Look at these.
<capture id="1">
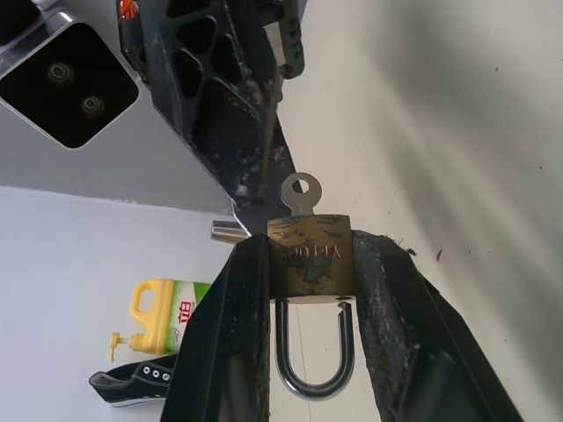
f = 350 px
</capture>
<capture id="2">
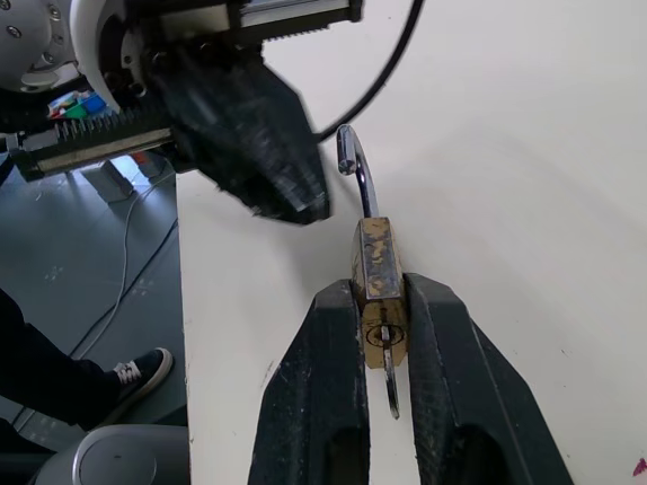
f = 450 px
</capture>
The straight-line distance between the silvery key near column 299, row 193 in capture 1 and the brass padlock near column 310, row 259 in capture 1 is 2 cm.
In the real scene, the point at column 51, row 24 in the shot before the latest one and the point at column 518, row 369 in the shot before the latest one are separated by 20 cm, point to point.
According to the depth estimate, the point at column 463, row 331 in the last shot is 7 cm from the camera.
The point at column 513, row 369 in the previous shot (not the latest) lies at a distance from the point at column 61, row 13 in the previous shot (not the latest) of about 20 cm.
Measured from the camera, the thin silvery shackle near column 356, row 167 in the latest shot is 11 cm away.
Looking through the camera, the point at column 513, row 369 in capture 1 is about 12 cm away.
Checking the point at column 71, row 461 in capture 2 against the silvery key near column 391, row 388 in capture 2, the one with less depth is the silvery key near column 391, row 388 in capture 2.
